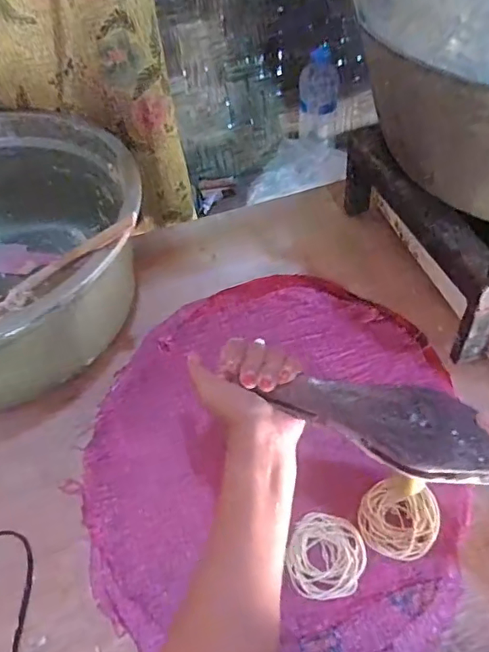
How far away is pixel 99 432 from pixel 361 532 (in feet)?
0.977

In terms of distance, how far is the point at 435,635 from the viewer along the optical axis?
0.438 m

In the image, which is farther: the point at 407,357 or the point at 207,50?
the point at 207,50

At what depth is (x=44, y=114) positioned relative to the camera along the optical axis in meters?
0.698

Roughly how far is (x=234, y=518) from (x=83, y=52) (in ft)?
2.034

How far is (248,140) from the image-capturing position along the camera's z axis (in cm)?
96.8

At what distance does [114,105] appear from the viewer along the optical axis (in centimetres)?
73.3

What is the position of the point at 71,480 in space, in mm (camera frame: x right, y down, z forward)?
(-182, 162, 542)

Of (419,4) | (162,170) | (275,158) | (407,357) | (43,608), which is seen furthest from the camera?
(275,158)

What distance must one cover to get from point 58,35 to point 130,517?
584 mm

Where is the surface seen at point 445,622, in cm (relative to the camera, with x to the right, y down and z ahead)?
(17.3, 25.5, 44.3)

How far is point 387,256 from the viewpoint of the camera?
2.364 feet

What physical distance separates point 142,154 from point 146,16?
184 mm

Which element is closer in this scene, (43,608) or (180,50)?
(43,608)

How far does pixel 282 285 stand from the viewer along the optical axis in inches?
27.39

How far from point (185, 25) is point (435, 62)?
511 mm

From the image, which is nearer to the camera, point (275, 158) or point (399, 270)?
point (399, 270)

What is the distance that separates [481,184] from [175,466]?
0.412m

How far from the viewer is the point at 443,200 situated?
1.801 ft

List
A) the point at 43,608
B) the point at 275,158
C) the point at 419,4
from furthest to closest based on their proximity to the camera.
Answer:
the point at 275,158 → the point at 43,608 → the point at 419,4

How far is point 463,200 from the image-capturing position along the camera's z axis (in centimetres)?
52.2

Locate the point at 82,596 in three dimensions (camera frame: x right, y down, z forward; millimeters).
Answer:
(-149, 249, 473)

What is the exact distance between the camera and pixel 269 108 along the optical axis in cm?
93.5
